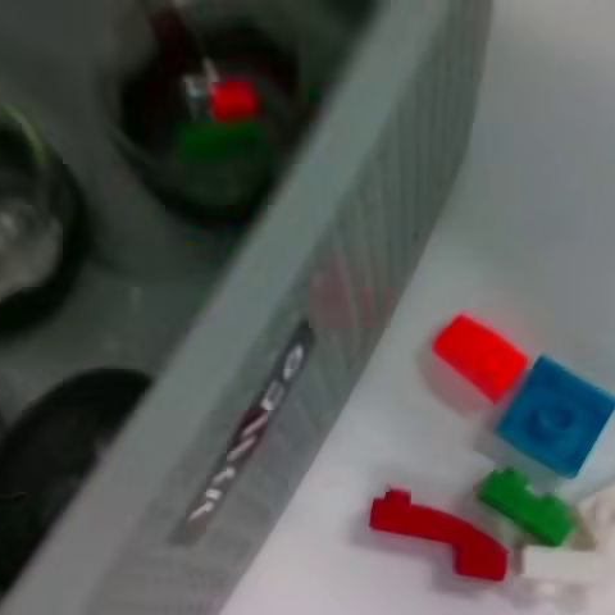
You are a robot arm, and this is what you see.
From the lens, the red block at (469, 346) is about 280 mm away.
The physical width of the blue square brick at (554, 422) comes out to 31 mm.
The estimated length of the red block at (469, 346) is 32 mm.
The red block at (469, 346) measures 21 mm across.
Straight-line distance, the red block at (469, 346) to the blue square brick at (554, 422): 40 mm.
